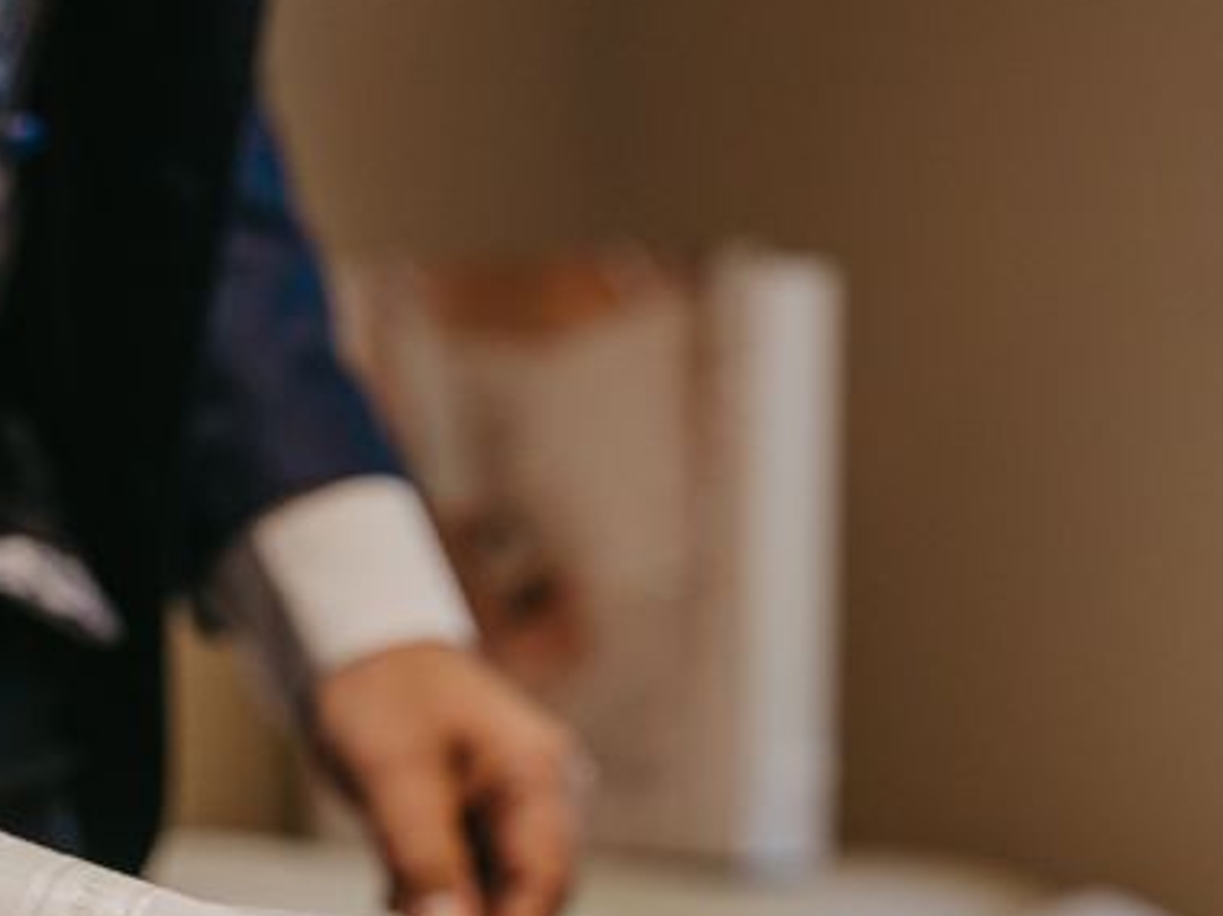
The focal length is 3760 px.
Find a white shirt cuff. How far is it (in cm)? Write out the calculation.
Position in the image: (340, 582)
Edge pixels: (208, 601), (446, 562)
Apparent span = sqrt((446 - 208)^2 + (601 - 562)^2) = 241 px
Actual span ≈ 7.6 cm
Distance = focal length * actual span / apparent span = 3760 * 7.6 / 241 = 118.6 cm
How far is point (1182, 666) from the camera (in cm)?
209.7
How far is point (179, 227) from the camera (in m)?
1.167
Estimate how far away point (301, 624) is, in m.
1.170
